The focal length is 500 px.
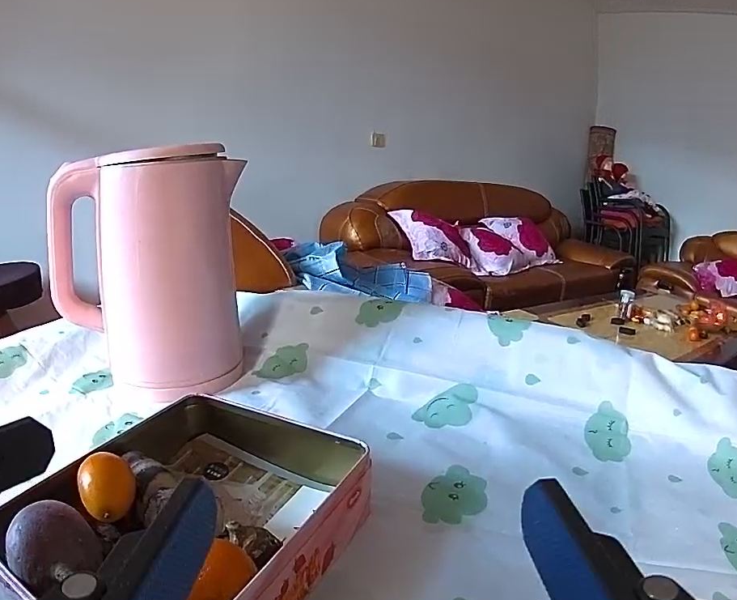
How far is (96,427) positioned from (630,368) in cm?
48.3

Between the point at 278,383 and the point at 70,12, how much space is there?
2.49 metres

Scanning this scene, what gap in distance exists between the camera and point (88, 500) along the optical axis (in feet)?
0.73

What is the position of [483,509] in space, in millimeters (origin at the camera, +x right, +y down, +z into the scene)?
(76, 136, 300)

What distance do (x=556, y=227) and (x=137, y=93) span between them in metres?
3.00

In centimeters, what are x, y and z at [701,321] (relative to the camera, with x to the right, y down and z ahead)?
(137.7, 5.1, 172.3)

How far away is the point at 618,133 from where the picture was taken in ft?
13.41

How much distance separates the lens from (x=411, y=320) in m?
0.51

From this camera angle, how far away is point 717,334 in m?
1.71

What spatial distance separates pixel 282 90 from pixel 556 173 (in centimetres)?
253.6

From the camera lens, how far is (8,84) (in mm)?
1766

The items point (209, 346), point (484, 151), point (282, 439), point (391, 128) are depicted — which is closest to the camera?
point (282, 439)

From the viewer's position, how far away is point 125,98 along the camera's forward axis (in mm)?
2134

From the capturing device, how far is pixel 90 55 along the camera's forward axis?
197.1cm

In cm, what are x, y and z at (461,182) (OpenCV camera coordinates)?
(61.9, -79.3, 323.6)

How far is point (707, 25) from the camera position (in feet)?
10.20

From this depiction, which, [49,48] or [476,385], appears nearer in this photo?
[476,385]

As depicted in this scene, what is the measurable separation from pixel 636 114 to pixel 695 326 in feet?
10.06

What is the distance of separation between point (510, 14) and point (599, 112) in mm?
1443

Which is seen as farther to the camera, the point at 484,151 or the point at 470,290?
the point at 484,151

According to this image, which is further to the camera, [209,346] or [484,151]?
[484,151]

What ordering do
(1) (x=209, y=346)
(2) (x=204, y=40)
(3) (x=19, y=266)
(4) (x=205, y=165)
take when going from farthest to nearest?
(2) (x=204, y=40), (3) (x=19, y=266), (1) (x=209, y=346), (4) (x=205, y=165)

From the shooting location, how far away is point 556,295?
8.947 feet
